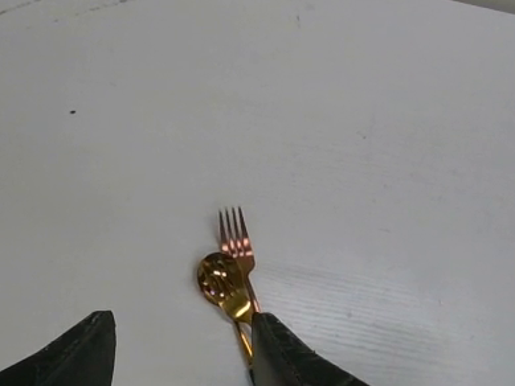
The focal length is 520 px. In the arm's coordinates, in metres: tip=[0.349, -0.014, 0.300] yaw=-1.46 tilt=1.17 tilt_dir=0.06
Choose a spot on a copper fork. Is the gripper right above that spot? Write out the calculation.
Copper fork: pixel (236, 242)
Spot straight below the gripper: (151, 380)
Error right in the picture ~ 0.073 m
Error up in the picture ~ 0.119 m
Picture right, in the arm's axes = (cos(yaw), sin(yaw)) = (cos(-1.46), sin(-1.46)) = (0.111, -0.994)
Picture up, in the arm's axes = (-sin(yaw), cos(yaw)) = (0.994, 0.111)
Move = error right * picture right + error up * picture up = 0.073 * (0.111, -0.994) + 0.119 * (0.994, 0.111) = (0.126, -0.059) m
Goal = tip + move = (0.349, -0.014) + (0.126, -0.059) = (0.475, -0.073) m
Length of the move = sqrt(0.126**2 + (-0.059)**2) = 0.139 m
Lined up (within 0.02 m)? 0.139 >= 0.02, so no
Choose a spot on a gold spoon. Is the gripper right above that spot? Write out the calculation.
Gold spoon: pixel (220, 279)
Spot straight below the gripper: (151, 380)
Error right in the picture ~ 0.055 m
Error up in the picture ~ 0.082 m
Picture right, in the arm's axes = (cos(yaw), sin(yaw)) = (cos(-1.46), sin(-1.46)) = (0.111, -0.994)
Picture up, in the arm's axes = (-sin(yaw), cos(yaw)) = (0.994, 0.111)
Move = error right * picture right + error up * picture up = 0.055 * (0.111, -0.994) + 0.082 * (0.994, 0.111) = (0.088, -0.046) m
Goal = tip + move = (0.349, -0.014) + (0.088, -0.046) = (0.437, -0.060) m
Length of the move = sqrt(0.088**2 + (-0.046)**2) = 0.099 m
Lined up (within 0.02 m)? 0.099 >= 0.02, so no
